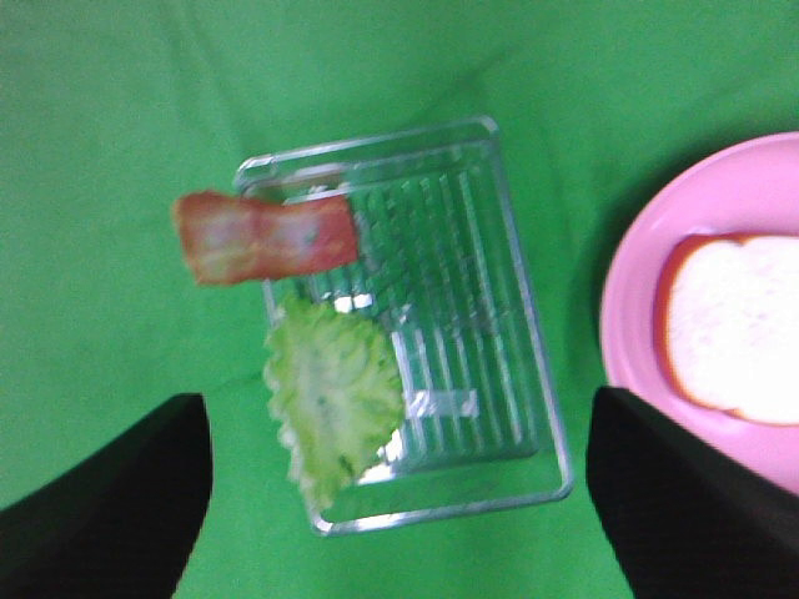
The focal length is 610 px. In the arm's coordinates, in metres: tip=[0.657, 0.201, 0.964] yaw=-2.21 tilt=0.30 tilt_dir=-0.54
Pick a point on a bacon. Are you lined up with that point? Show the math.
Bacon: pixel (237, 240)
Where the gripper would land: (400, 301)
Gap right in the image ~ -0.077 m
Gap up in the image ~ 0.034 m
Image right, in the arm's axes = (cos(yaw), sin(yaw)) = (cos(-2.21), sin(-2.21)) = (-0.597, -0.803)
Image up, in the arm's axes = (-sin(yaw), cos(yaw)) = (0.803, -0.597)
Move = gap right * image right + gap up * image up = -0.077 * (-0.597, -0.803) + 0.034 * (0.803, -0.597) = (0.073, 0.042) m
New position = tip + move = (0.657, 0.201) + (0.073, 0.042) = (0.730, 0.243) m
Length of the move = sqrt(0.073**2 + 0.042**2) = 0.084 m
Lined up (within 0.02 m)? 0.084 >= 0.02, so no
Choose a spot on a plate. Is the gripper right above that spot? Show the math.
Plate: pixel (742, 187)
Where the gripper would land: (400, 301)
Gap right in the image ~ 0.182 m
Gap up in the image ~ 0.067 m
Image right, in the arm's axes = (cos(yaw), sin(yaw)) = (cos(-2.21), sin(-2.21)) = (-0.597, -0.803)
Image up, in the arm's axes = (-sin(yaw), cos(yaw)) = (0.803, -0.597)
Move = gap right * image right + gap up * image up = 0.182 * (-0.597, -0.803) + 0.067 * (0.803, -0.597) = (-0.055, -0.186) m
New position = tip + move = (0.657, 0.201) + (-0.055, -0.186) = (0.602, 0.015) m
Length of the move = sqrt((-0.055)**2 + (-0.186)**2) = 0.194 m
Lined up (within 0.02 m)? 0.194 >= 0.02, so no
